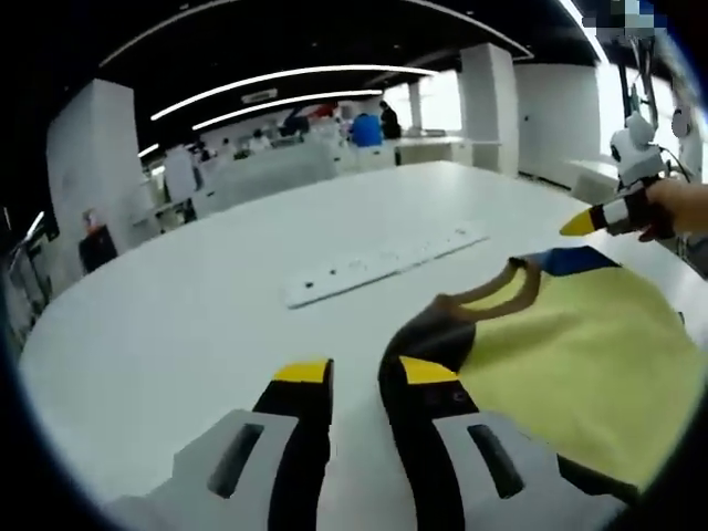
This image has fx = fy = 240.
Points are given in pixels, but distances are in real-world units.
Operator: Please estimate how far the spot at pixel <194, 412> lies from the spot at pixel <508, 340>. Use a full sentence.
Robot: The real-world distance between the spot at pixel <194, 412> and the spot at pixel <508, 340> is approximately 0.268 m.
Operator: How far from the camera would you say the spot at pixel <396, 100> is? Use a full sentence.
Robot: The spot at pixel <396, 100> is at a depth of 4.915 m.
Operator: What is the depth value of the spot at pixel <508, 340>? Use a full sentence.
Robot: The depth at the spot at pixel <508, 340> is 0.152 m.
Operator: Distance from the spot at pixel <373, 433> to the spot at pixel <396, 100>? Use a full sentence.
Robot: Measured in 3D, the distance from the spot at pixel <396, 100> to the spot at pixel <373, 433> is 6.420 m.
